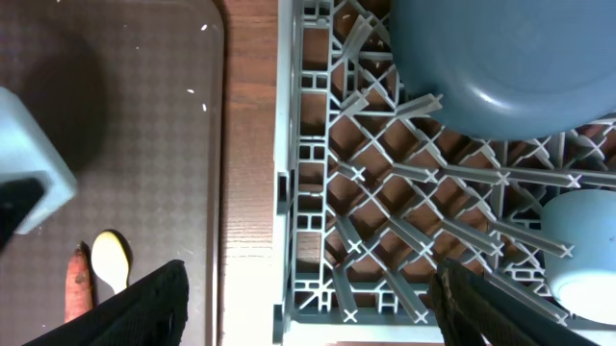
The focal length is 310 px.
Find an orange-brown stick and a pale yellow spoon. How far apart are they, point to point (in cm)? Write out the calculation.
Orange-brown stick: pixel (78, 297), depth ≈ 29.8 cm
Pale yellow spoon: pixel (110, 262), depth ≈ 30.7 cm
Gap in the image plane ≈ 4.0 cm
Depth gap = 30.7 - 29.8 = 0.9 cm
Total distance = sqrt(gap in the image plane^2 + depth gap^2) = sqrt(4.0^2 + 0.9^2) = 4.1 cm
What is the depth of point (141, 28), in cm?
29.7
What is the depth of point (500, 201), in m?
0.300
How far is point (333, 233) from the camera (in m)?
0.313
